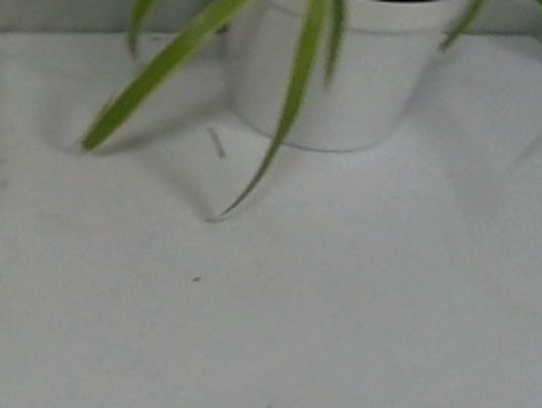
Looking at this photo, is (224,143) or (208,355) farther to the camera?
(224,143)

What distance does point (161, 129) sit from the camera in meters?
0.58

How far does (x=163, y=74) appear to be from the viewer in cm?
48.5

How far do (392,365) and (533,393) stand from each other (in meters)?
0.08

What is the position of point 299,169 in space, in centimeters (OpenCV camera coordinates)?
(2.0, -2.5, 57.7)

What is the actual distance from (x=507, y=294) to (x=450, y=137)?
0.17m

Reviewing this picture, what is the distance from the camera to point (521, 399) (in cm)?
44.9

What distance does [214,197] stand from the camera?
53.4cm

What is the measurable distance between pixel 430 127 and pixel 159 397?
35.9 cm

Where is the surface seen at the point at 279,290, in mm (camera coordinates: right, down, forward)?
(5, 52, 477)

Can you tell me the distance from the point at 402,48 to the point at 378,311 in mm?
181

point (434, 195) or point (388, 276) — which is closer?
point (388, 276)

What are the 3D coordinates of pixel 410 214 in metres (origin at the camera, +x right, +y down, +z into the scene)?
(0.096, 0.008, 0.563)

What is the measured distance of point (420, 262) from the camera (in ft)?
1.73

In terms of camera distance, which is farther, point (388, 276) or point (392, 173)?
point (392, 173)

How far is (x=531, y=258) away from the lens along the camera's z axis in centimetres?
55.3

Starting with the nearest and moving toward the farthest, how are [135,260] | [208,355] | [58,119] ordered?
[208,355] < [135,260] < [58,119]

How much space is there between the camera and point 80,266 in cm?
45.8

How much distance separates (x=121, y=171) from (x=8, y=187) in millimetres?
77

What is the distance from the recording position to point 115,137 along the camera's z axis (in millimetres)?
562

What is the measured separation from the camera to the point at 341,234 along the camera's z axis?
20.91 inches

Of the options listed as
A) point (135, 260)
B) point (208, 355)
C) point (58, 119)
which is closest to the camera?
point (208, 355)

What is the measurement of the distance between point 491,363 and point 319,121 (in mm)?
210
